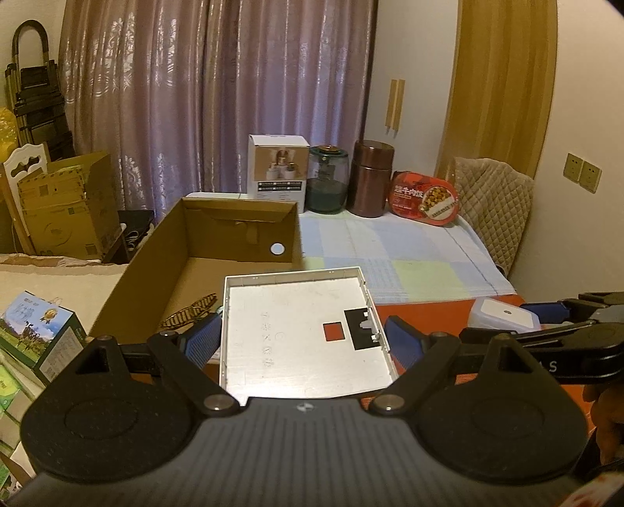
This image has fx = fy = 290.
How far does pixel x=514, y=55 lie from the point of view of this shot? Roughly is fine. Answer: approx. 62 cm
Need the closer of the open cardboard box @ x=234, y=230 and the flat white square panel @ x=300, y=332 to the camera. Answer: the flat white square panel
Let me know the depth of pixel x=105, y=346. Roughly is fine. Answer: approx. 8 cm
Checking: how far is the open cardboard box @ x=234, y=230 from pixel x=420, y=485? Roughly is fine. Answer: approx. 51 cm
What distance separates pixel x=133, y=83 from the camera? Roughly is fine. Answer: approx. 122 cm
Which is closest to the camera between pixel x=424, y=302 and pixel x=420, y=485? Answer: pixel x=420, y=485
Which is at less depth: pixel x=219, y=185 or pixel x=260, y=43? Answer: pixel x=260, y=43
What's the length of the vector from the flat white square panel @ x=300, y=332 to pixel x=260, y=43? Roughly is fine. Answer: approx. 158 cm
